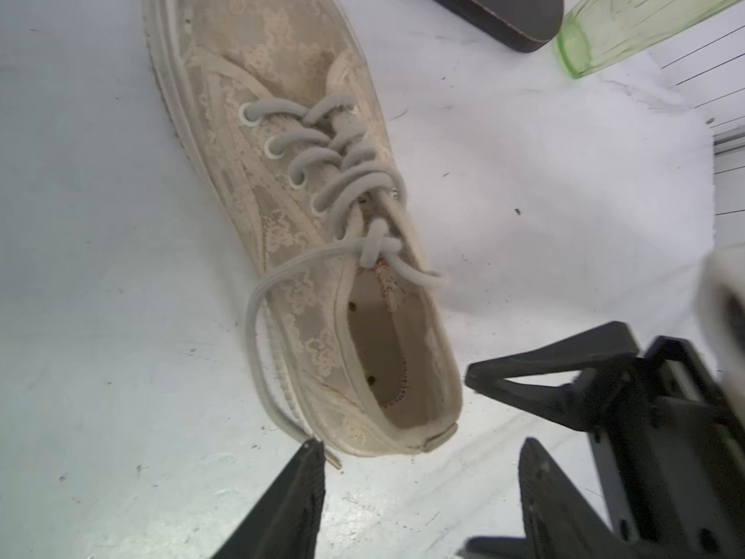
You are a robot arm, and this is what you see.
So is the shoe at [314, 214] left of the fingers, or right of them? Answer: Left
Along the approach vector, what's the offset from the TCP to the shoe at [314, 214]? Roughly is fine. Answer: 3 inches
